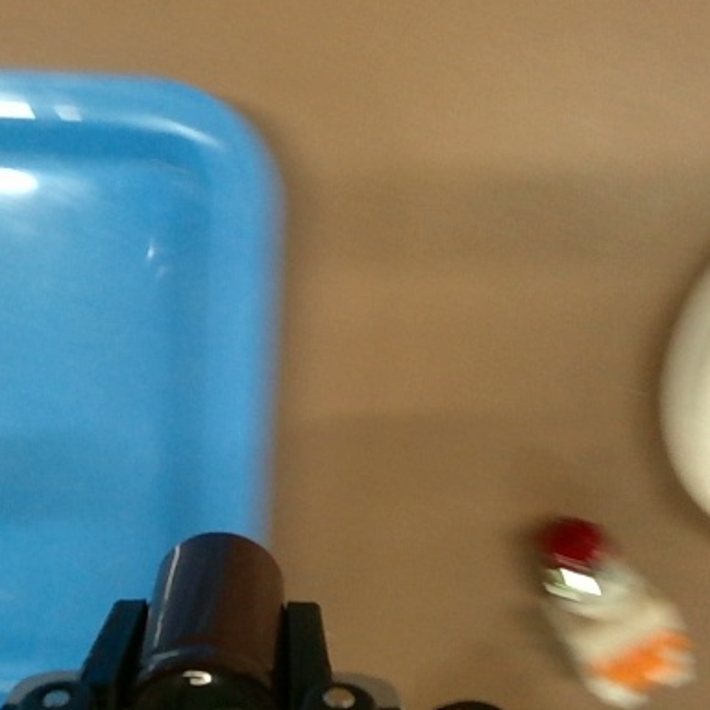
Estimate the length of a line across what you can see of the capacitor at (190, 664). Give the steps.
Actual size ≈ 2.4 cm
Edges: (139, 664), (276, 664)
Apparent size = 276 − 139 = 137 px
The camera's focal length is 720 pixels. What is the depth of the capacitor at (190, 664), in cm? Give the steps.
Distance from the camera = focal length × actual size ÷ apparent size = 720 × 2.4 ÷ 137 = 12.6 cm
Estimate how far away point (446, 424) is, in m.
0.28
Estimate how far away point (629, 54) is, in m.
0.24
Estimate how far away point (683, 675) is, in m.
0.32
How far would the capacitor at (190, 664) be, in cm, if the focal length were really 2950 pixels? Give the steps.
Distance from the camera = focal length × actual size ÷ apparent size = 2950 × 2.4 ÷ 137 = 51.7 cm
